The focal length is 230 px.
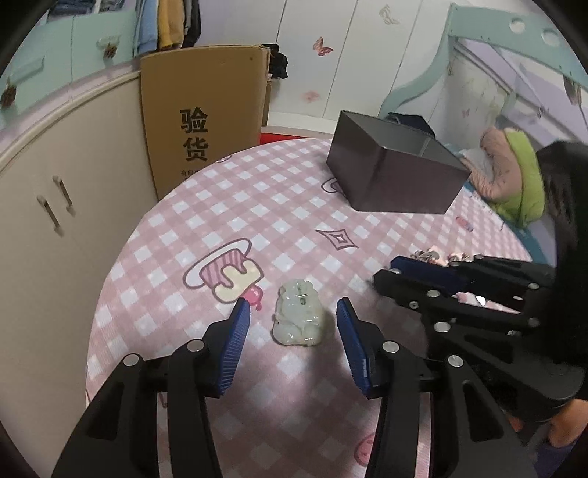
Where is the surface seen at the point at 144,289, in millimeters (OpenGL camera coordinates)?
(-98, -28, -122)

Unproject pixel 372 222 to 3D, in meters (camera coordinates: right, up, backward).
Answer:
(0.072, 0.023, -0.203)

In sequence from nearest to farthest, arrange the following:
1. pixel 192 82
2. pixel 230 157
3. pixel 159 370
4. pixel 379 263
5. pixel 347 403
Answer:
1. pixel 159 370
2. pixel 347 403
3. pixel 379 263
4. pixel 230 157
5. pixel 192 82

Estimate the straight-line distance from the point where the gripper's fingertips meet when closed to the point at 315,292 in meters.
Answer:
0.020

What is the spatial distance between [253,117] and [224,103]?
0.118 meters

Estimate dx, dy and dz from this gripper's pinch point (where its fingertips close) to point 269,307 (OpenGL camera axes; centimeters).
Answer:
(-1.5, -0.2, -0.3)

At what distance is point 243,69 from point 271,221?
2.172 feet

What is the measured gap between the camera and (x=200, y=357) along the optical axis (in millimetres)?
70

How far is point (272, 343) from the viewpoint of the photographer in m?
0.119

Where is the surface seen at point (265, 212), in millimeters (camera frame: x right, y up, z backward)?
(-25, 28, -186)

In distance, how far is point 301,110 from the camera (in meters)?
1.322

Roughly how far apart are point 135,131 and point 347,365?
93.6 centimetres

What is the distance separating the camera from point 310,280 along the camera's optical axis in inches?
5.93

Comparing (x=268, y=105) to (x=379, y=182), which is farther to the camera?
(x=268, y=105)

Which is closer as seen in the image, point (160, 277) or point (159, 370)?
point (159, 370)

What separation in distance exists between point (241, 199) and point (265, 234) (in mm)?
46

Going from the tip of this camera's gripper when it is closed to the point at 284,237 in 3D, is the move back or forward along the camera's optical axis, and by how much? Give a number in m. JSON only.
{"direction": "forward", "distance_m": 0.041}

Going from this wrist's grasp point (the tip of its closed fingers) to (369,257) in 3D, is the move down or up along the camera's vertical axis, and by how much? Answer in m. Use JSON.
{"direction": "up", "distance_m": 0.026}

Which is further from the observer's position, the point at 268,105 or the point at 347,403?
the point at 268,105

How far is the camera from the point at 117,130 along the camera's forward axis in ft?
1.622

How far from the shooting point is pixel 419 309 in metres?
0.109

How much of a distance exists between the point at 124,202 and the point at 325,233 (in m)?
0.809

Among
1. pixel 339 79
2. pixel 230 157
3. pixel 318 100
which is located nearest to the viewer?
pixel 230 157

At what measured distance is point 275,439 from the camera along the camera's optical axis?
0.273 feet

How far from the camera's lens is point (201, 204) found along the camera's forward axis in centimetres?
18.0

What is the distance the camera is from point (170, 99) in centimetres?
58.2

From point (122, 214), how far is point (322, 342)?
84.9 centimetres
